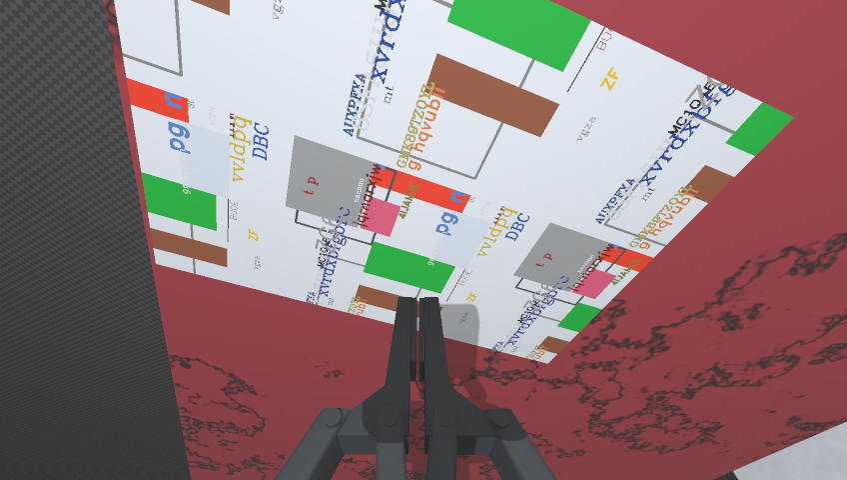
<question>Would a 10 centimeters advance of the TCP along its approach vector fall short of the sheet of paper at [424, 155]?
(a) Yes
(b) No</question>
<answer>b</answer>
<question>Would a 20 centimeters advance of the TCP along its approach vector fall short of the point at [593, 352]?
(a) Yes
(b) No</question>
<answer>b</answer>
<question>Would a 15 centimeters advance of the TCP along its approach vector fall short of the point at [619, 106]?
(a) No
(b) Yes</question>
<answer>a</answer>
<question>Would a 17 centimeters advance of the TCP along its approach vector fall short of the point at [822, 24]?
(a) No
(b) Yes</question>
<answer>a</answer>
